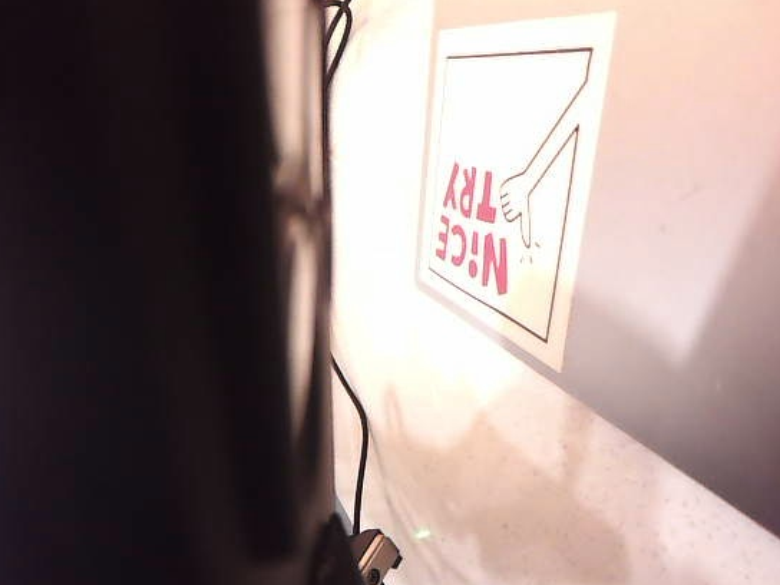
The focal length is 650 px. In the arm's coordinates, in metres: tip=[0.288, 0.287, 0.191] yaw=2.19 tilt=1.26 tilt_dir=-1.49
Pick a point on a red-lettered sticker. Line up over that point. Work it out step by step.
Red-lettered sticker: at (501, 179)
Where the gripper would land: (742, 486)
Error right in the picture: about -0.081 m
Error up in the picture: about 0.067 m
Picture right, in the arm's axes = (cos(yaw), sin(yaw)) = (cos(2.19), sin(2.19)) = (-0.580, 0.814)
Picture up, in the arm's axes = (-sin(yaw), cos(yaw)) = (-0.814, -0.580)
Move = error right * picture right + error up * picture up = -0.081 * (-0.580, 0.814) + 0.067 * (-0.814, -0.580) = (-0.008, -0.105) m
Target = tip + move = (0.288, 0.287) + (-0.008, -0.105) = (0.280, 0.182) m
Distance to move = sqrt((-0.008)^2 + (-0.105)^2) = 0.105 m
Lined up before the move (within 0.02 m)? 0.105 >= 0.02, so no
